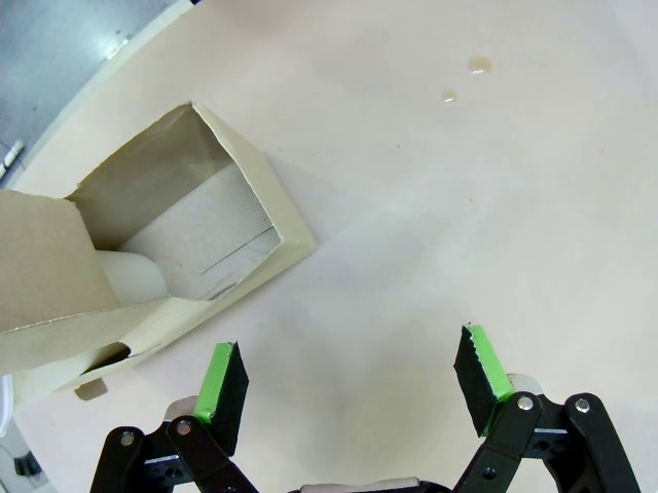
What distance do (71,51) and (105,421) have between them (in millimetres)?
1992

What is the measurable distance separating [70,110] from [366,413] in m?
1.84

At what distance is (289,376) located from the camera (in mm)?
240

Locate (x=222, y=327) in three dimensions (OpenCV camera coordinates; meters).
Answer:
(-0.074, 0.052, 0.249)

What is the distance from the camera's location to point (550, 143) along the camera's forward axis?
0.22 m

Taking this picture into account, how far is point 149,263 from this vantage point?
9.96 inches

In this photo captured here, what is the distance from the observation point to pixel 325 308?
0.785 feet

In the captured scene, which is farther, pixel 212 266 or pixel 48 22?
pixel 48 22

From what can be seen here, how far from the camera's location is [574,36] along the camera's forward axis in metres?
0.22

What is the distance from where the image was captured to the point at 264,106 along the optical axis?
0.25m

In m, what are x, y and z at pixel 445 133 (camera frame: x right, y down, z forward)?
(0.078, -0.080, 0.234)

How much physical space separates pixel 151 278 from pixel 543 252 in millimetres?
268

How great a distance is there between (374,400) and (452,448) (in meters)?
0.07

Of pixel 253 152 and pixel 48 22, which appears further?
pixel 48 22

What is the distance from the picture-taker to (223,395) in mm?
107

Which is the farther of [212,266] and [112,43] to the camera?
[112,43]

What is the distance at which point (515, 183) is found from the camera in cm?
22.5

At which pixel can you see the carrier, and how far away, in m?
[155, 256], 0.260 m
